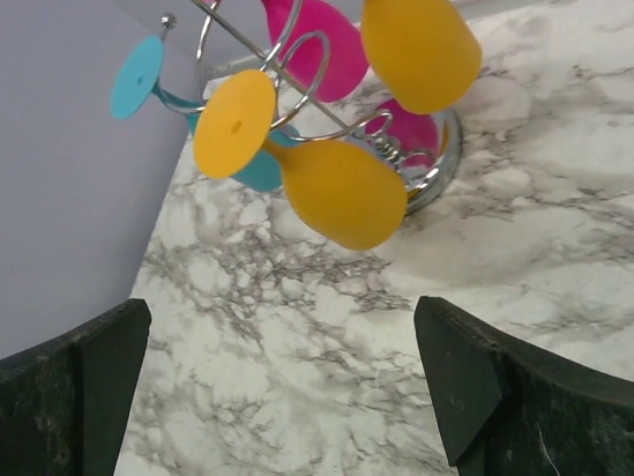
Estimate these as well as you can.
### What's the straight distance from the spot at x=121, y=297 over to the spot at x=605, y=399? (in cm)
Estimated: 86.3 centimeters.

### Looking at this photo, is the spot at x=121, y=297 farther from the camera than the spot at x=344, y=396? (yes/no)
Yes

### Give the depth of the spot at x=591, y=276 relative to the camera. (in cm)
Looks like 35.2 centimeters.

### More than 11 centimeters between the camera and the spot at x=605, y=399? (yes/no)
No

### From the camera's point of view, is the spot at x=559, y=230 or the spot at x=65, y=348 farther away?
The spot at x=559, y=230 is more distant.

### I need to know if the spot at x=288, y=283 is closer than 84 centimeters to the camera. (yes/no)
Yes

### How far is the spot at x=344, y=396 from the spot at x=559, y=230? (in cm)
Around 25.0 centimeters.

